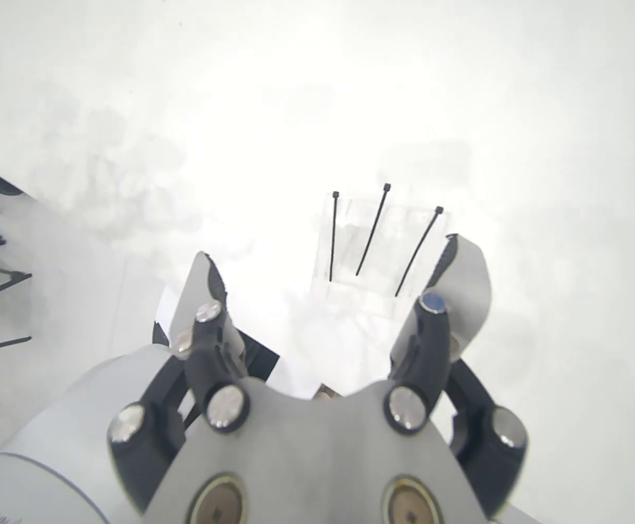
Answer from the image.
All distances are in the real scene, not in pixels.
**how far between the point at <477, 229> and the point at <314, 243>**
About 0.145 meters.

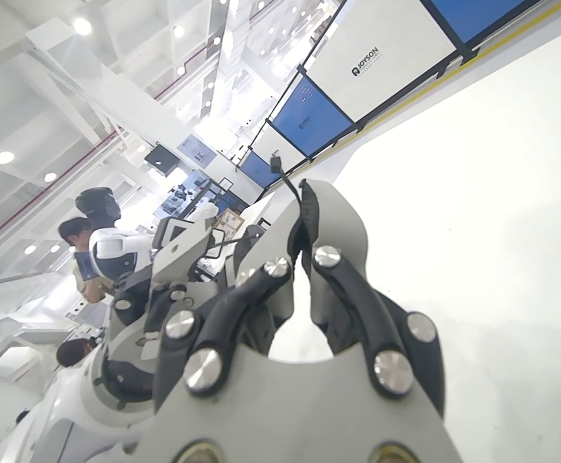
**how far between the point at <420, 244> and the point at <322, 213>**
About 0.211 meters.

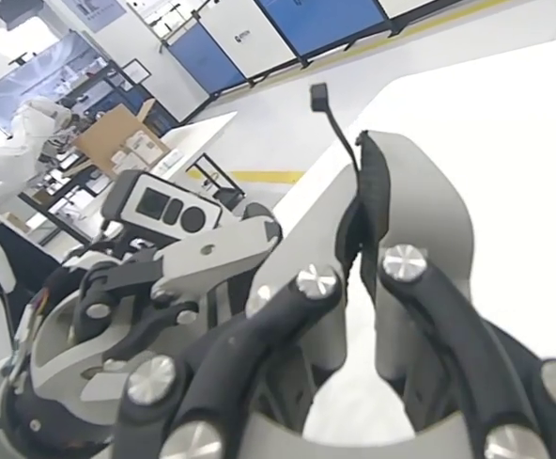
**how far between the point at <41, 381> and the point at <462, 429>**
About 0.200 meters.

